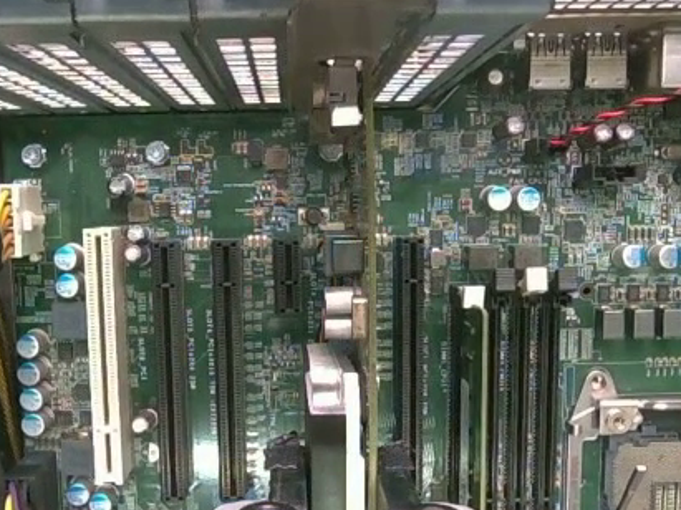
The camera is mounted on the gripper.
1. Can you estimate how far pixel (35, 4) is from pixel (597, 348)? Answer in centimetres. Return JSON.
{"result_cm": 20.4}
2. the depth at pixel (597, 348)? Answer in centimetres. Return JSON.
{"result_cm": 23.4}
3. Guess how far pixel (416, 277) is from the lens. Answer in centimetres. Return JSON.
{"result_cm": 22.3}
4. How far does pixel (428, 159) lie from the point of view of this shot? Answer in centimetres. Return JSON.
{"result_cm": 22.5}
